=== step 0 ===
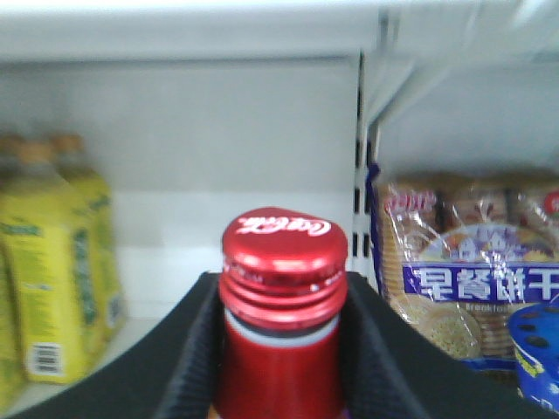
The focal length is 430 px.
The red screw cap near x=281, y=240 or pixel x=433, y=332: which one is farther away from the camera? The more distant is pixel x=433, y=332.
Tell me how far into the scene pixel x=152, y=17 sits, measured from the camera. Approximately 14.1 cm.
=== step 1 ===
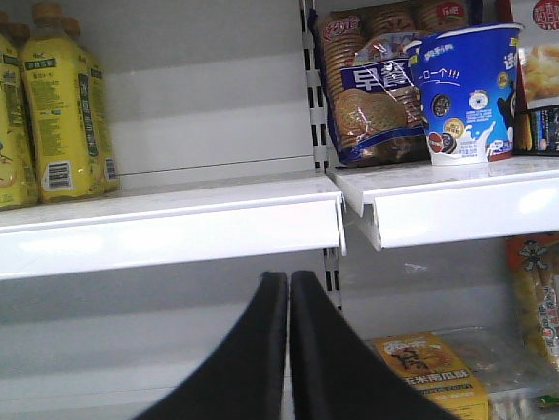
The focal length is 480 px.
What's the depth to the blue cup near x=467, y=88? I'd say 38.1 cm.
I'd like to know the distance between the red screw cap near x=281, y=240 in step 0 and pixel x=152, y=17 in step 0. Around 9.5 cm.
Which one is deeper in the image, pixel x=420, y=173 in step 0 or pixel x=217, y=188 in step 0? Pixel x=217, y=188 in step 0 sits farther back.
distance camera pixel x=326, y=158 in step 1 63.2 cm.
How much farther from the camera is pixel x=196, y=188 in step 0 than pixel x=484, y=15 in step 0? 33.6 cm farther.
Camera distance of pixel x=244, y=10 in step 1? Estimated at 60.7 cm.
